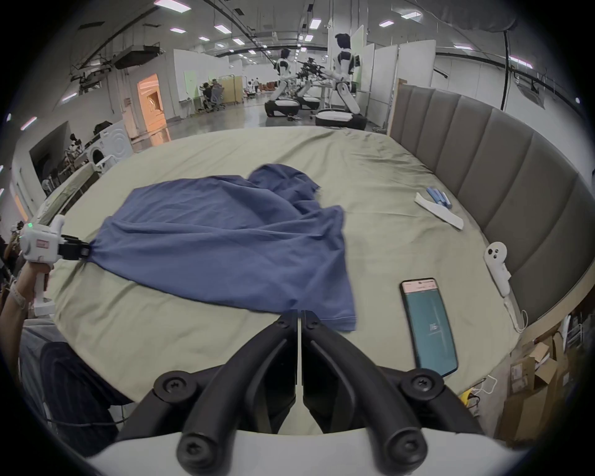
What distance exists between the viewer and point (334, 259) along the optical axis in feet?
0.811

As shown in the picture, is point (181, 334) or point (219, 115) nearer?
point (181, 334)

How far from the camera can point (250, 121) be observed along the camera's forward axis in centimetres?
305.7

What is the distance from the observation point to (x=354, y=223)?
0.328 m

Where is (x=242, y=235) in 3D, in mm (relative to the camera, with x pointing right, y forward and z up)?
(-88, 274, 4)

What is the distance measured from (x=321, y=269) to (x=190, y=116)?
7.575 metres

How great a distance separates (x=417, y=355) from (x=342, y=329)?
4.56 inches

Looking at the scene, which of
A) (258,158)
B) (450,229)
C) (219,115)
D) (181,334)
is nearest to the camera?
(181,334)

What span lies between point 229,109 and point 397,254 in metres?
6.703

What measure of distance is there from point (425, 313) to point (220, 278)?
0.308 m

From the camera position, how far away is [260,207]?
12.67 inches

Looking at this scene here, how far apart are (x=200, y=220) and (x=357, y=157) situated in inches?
20.59

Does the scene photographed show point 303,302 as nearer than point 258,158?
Yes

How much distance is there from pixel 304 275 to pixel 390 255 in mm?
159

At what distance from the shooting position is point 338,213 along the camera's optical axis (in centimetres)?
29.6

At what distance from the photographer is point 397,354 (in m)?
0.174

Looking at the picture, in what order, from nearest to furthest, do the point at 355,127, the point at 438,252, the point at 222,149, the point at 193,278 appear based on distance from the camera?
the point at 193,278, the point at 438,252, the point at 222,149, the point at 355,127

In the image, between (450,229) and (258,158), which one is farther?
(258,158)

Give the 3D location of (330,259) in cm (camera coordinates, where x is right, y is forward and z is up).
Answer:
(4.7, 24.9, -3.0)

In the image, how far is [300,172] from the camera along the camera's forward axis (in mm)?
405

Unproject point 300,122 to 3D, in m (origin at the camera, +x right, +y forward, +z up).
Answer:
(0.054, 2.734, 2.073)

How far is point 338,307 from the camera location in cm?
21.6

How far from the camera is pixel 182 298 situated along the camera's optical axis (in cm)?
21.8
